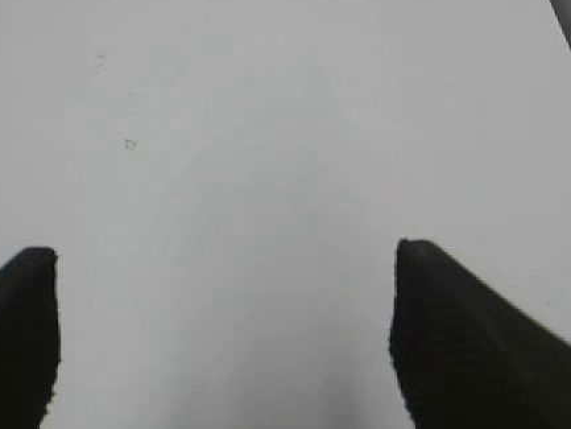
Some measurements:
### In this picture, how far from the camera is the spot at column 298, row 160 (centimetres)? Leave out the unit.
40.8

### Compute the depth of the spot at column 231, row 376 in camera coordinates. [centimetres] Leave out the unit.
33.5

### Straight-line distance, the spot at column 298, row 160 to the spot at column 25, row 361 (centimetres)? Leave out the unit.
31.6

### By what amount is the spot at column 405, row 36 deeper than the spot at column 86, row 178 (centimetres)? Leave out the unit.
9.1

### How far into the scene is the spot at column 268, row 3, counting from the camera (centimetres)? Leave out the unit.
48.3

